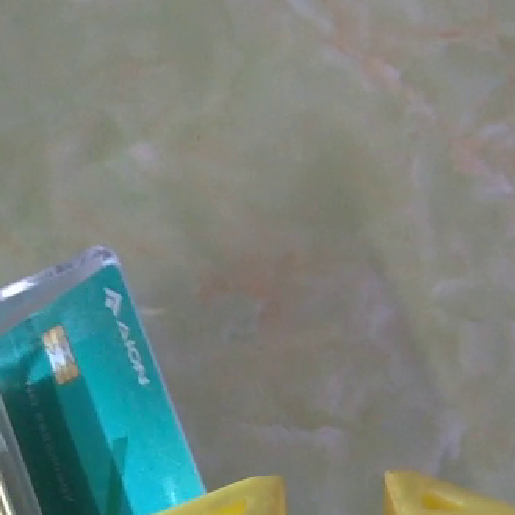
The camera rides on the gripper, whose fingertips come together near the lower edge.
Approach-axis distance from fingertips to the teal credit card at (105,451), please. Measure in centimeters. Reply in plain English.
Approx. 2.2 cm.
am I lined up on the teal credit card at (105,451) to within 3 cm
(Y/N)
N
